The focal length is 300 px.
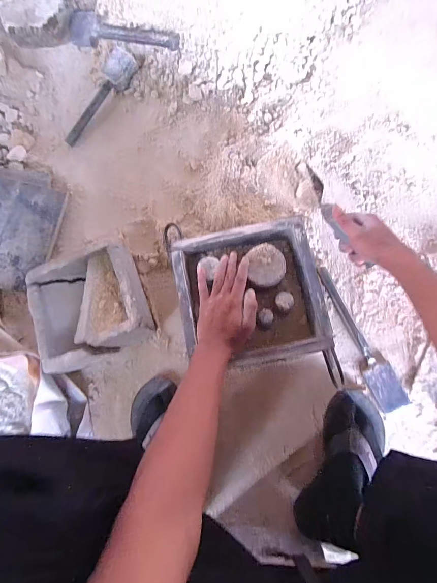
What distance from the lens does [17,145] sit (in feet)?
2.421

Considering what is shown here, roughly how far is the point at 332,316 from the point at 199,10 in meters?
0.743

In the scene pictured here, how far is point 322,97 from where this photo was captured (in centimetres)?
70.8

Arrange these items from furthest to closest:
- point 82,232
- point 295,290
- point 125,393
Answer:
point 82,232, point 125,393, point 295,290

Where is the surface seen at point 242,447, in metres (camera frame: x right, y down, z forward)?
(0.047, 0.305, 0.589)

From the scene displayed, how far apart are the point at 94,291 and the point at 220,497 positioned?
1.495ft

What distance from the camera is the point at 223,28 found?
0.695 meters

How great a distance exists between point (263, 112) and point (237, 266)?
42.1 centimetres

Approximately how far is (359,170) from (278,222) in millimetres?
290

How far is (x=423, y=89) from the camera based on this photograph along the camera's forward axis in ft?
2.278

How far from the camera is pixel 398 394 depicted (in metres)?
0.570

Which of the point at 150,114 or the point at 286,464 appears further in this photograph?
the point at 150,114

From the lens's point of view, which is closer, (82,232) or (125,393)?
(125,393)

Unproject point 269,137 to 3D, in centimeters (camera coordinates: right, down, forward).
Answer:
(11.3, -34.4, 67.4)

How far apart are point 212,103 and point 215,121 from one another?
0.049 metres

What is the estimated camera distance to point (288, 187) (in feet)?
1.705

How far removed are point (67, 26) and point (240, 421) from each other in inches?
41.56

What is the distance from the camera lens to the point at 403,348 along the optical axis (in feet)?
1.944

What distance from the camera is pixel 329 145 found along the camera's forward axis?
2.280 ft

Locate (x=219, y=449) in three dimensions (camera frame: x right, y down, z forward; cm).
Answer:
(0.1, 30.9, 58.7)

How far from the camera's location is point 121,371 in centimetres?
62.7

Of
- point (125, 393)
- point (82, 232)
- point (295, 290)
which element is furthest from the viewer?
point (82, 232)

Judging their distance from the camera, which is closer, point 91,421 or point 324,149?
point 91,421
